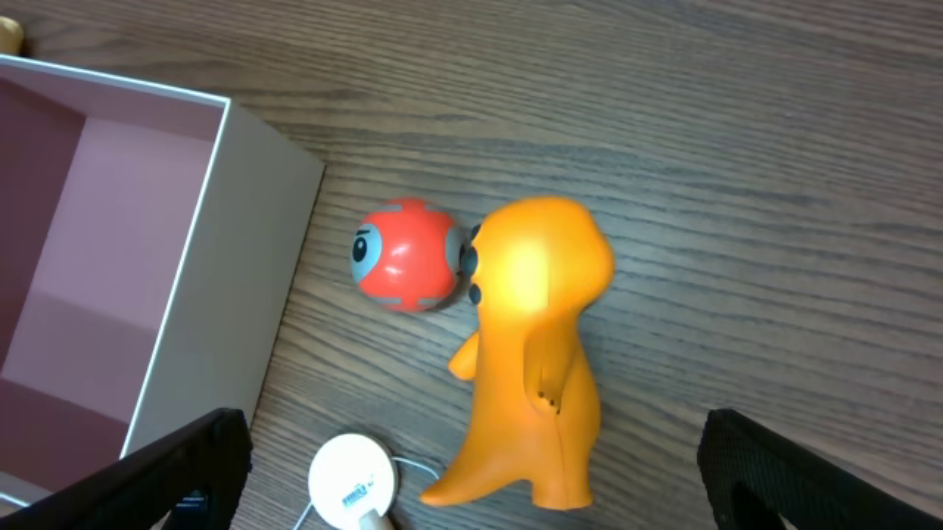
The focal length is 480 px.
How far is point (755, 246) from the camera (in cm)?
25.0
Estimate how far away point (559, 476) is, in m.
0.199
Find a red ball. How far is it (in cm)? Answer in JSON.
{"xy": [407, 240], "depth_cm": 22.6}
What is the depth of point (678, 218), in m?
0.259
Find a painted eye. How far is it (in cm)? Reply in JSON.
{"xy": [369, 242], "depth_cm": 22.8}
